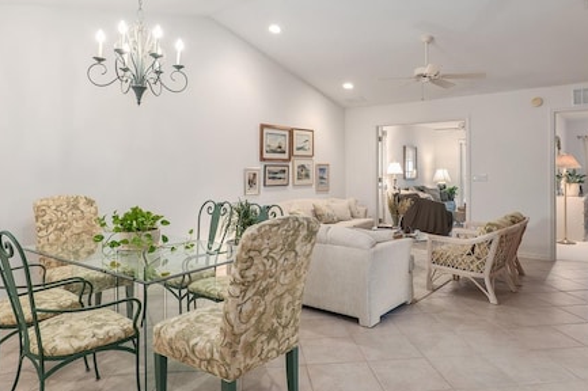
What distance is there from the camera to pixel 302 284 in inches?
86.8

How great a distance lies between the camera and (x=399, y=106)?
749 centimetres

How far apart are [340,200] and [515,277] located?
317 cm

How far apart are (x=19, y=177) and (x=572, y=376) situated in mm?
4683

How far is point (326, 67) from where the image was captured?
650cm

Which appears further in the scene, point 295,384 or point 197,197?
point 197,197

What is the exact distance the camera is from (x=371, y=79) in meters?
6.68

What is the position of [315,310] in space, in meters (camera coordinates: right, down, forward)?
(0.21, 1.10, 4.11)

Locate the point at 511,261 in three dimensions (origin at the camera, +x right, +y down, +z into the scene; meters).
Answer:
(2.46, 0.74, 4.72)

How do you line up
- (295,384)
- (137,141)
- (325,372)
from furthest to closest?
(137,141) > (325,372) > (295,384)

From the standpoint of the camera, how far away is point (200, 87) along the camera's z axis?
5381 mm

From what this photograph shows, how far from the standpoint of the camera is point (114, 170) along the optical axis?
15.0ft

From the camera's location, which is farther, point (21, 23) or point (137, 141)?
point (137, 141)

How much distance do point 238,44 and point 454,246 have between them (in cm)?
398

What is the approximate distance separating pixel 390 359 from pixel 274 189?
12.9 feet

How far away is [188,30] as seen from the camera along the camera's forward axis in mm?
5192

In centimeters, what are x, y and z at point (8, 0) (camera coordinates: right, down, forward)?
(-252, -172, 360)

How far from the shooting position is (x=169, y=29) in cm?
498

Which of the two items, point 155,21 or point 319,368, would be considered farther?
point 155,21

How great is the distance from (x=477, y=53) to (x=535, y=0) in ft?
4.02

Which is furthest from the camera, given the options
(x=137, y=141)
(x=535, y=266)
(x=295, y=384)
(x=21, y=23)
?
(x=535, y=266)

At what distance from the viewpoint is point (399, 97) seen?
7.21 meters

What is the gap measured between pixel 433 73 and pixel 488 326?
2.55 meters
